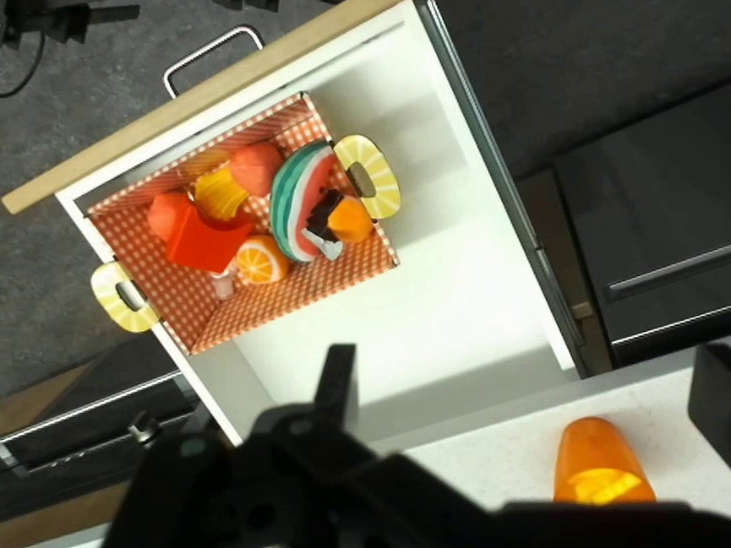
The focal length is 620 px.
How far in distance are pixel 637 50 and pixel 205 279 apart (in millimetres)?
962

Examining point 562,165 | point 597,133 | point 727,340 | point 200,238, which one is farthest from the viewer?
point 597,133

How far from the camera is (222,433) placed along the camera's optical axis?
0.84 m

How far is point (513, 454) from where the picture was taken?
567 mm

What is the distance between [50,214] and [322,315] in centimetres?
116.6

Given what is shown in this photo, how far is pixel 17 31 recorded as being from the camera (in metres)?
0.61

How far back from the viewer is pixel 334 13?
48.5 cm

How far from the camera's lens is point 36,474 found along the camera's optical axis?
1066 mm

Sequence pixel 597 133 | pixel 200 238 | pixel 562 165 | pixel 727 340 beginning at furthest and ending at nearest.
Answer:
pixel 597 133, pixel 562 165, pixel 200 238, pixel 727 340

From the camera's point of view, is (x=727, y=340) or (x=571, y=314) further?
(x=571, y=314)

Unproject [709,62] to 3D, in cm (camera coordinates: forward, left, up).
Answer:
(117.2, -66.3, 40.9)

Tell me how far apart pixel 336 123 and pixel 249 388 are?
340 millimetres

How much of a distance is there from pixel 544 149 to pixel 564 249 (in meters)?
0.54

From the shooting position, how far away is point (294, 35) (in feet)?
1.62

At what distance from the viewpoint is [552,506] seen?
0.10 metres

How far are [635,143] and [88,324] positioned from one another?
57.57 inches

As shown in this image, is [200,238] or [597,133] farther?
[597,133]

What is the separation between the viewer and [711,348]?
14.7 centimetres

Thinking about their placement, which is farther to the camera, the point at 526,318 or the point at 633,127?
the point at 633,127

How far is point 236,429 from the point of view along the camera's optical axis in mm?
721

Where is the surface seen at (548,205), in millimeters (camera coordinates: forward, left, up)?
(980, -294, 109)

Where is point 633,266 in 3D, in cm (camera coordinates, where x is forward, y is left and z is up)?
(66.3, -29.3, 0.8)

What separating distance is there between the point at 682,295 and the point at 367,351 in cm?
34.7
